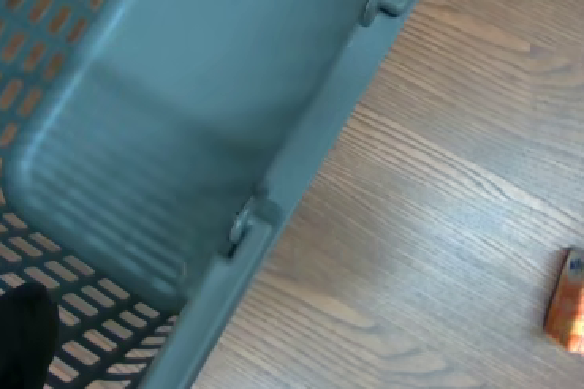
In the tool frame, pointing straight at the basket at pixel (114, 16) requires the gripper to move down.
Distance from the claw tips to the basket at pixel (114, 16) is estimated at 44.7 centimetres.
